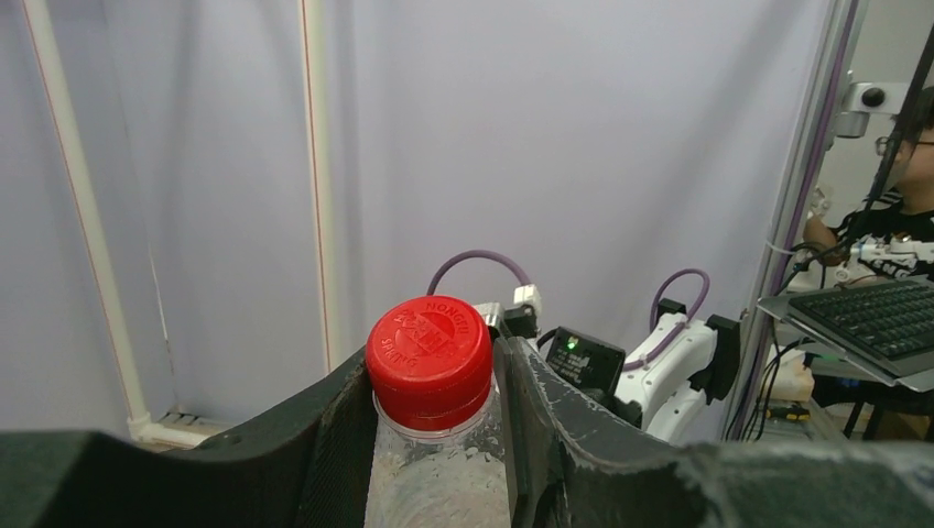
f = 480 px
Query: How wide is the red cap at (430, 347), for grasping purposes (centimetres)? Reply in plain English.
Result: Measured across, the red cap at (430, 347) comes to 3.0 cm.
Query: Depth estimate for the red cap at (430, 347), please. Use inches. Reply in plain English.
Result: In camera coordinates, the red cap at (430, 347) has a depth of 4.6 in.
